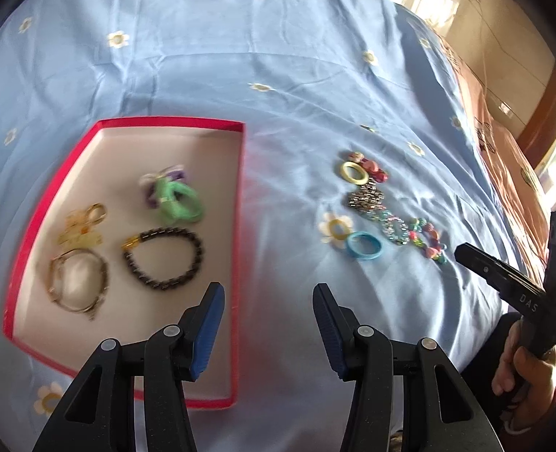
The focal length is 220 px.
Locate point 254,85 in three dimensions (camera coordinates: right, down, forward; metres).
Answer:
(-0.041, -0.266, 0.362)

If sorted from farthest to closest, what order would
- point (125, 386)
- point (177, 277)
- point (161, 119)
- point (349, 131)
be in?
1. point (349, 131)
2. point (161, 119)
3. point (177, 277)
4. point (125, 386)

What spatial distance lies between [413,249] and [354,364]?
0.213 meters

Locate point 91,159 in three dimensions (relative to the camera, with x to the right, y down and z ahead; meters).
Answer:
(-0.235, -0.087, 0.202)

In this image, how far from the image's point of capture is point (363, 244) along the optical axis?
0.217 m

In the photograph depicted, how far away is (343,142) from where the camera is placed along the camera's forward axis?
0.304 meters

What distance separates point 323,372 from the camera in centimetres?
13.4

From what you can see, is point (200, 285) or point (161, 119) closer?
point (200, 285)

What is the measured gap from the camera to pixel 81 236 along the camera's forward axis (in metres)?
0.134

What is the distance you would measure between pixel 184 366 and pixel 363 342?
62mm

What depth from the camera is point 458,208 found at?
0.999 feet

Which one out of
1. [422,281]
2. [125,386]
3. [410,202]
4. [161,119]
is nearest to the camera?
[125,386]

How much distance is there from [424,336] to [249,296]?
16.9 centimetres

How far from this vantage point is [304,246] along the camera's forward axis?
202mm

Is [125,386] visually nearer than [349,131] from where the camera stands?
Yes

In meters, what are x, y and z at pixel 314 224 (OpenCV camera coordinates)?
(0.036, -0.002, 0.221)

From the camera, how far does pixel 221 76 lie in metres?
0.353

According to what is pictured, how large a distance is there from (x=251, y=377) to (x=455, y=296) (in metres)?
0.240

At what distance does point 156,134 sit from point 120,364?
27.5cm

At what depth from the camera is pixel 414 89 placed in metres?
0.487

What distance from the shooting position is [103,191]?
0.607 ft

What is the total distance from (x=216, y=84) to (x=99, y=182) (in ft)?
0.880

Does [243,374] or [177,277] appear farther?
[177,277]
